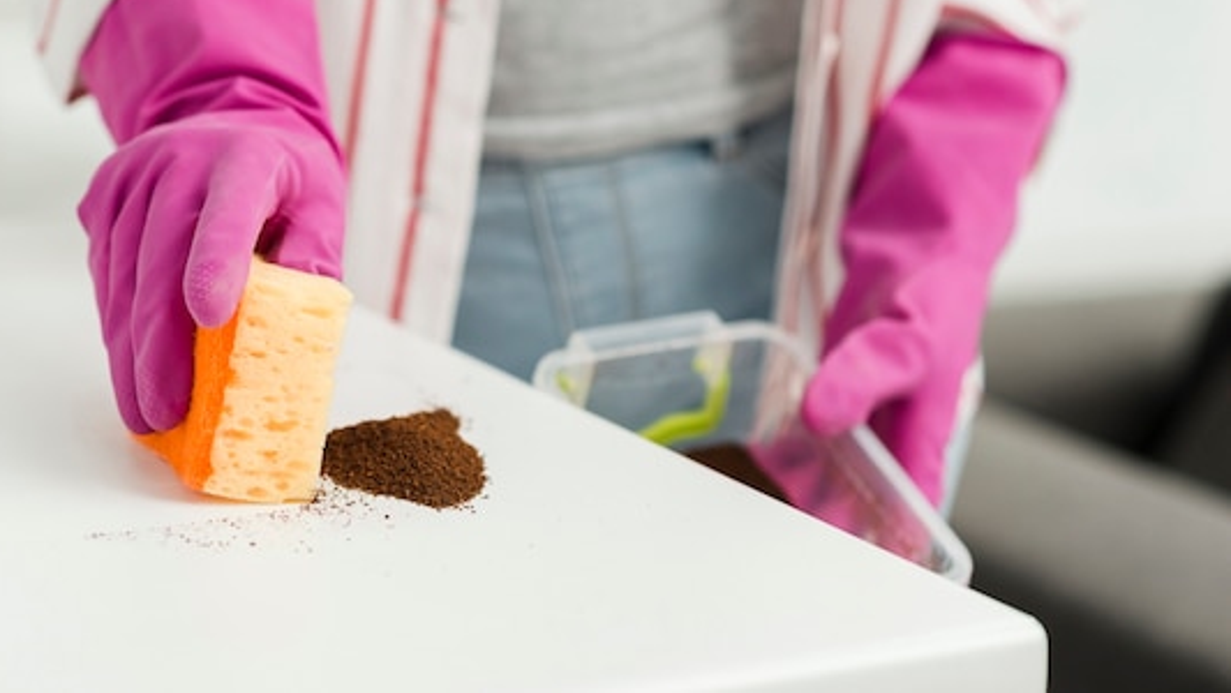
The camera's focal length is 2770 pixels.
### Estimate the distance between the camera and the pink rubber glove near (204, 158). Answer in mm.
1203

